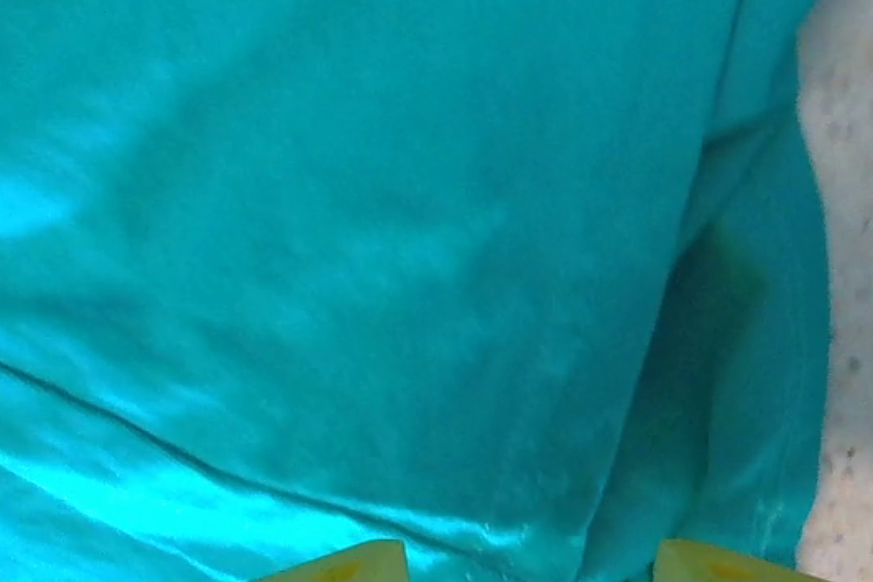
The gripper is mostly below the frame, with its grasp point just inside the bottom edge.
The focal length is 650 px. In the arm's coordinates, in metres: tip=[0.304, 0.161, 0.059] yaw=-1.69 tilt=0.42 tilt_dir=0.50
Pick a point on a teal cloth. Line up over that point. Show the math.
Teal cloth: at (416, 239)
Where the gripper would land: (577, 480)
Gap right in the image ≈ -0.033 m
Gap up in the image ≈ 0.049 m
Image right, in the arm's axes = (cos(yaw), sin(yaw)) = (cos(-1.69), sin(-1.69)) = (-0.119, -0.993)
Image up, in the arm's axes = (-sin(yaw), cos(yaw)) = (0.993, -0.119)
Move = gap right · image right + gap up · image up = -0.033 · (-0.119, -0.993) + 0.049 · (0.993, -0.119) = (0.053, 0.027) m
Target = tip + move = (0.304, 0.161) + (0.053, 0.027) = (0.357, 0.188) m
Length of the move = √(0.053² + 0.027²) = 0.059 m
Lined up already (within 0.02 m)? 0.059 ≥ 0.02, so no
